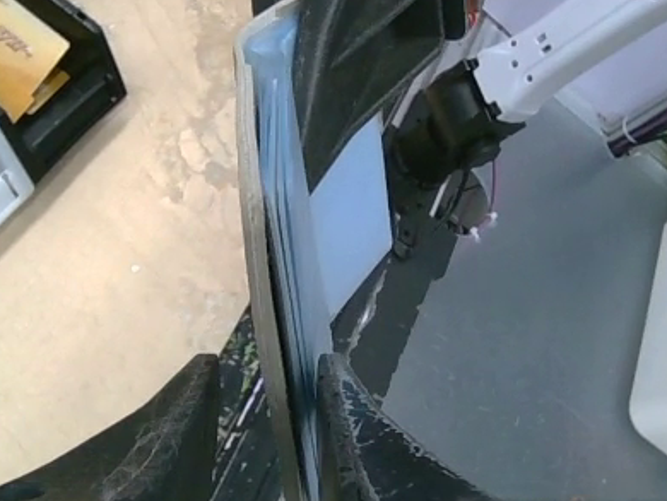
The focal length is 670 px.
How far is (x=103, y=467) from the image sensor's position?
3.23 inches

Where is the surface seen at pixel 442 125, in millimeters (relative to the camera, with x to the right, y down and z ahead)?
(100, -116, 623)

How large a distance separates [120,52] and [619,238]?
64.1 centimetres

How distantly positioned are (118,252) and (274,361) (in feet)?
1.409

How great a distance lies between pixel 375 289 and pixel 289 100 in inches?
18.99

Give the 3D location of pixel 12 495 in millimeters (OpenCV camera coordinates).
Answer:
(-35, 26, 70)

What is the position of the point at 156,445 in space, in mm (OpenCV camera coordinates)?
(-25, 27, 91)

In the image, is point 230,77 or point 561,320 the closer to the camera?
point 230,77

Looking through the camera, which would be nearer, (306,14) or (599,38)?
(306,14)

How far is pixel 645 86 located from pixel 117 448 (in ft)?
3.078

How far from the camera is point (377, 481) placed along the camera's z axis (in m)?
0.083

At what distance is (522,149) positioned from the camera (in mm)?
831

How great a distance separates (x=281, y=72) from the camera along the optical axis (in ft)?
0.538

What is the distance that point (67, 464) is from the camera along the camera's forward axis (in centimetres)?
8.4

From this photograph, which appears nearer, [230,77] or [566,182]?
[230,77]

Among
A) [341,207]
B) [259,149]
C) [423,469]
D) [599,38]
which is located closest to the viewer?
[423,469]

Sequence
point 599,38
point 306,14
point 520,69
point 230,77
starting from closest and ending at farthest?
point 306,14 < point 599,38 < point 520,69 < point 230,77

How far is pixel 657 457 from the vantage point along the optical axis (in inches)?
29.60

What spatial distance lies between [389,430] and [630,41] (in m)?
0.517

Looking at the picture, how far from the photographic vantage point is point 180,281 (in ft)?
1.828

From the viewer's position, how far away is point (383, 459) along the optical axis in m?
0.091

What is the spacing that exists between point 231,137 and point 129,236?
0.161 meters

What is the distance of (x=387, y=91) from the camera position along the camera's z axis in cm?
21.2
